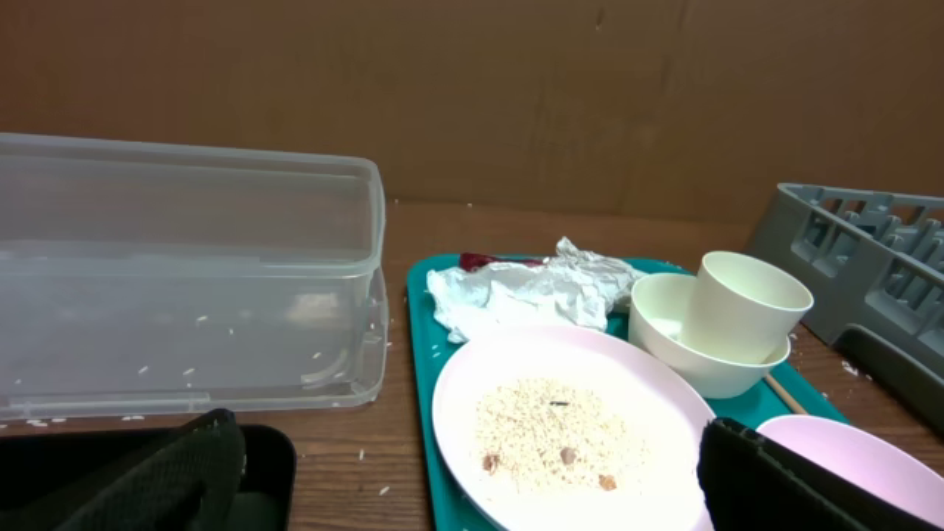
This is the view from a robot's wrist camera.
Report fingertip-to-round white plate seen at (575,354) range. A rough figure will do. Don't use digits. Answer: Twenty-eight centimetres.
